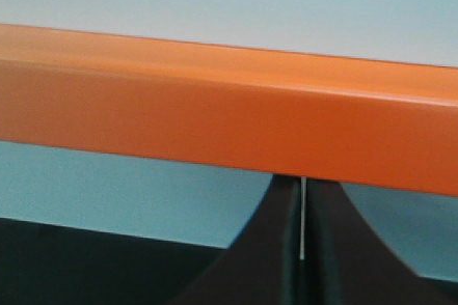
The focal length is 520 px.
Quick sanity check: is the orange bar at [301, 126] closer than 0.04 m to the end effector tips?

yes

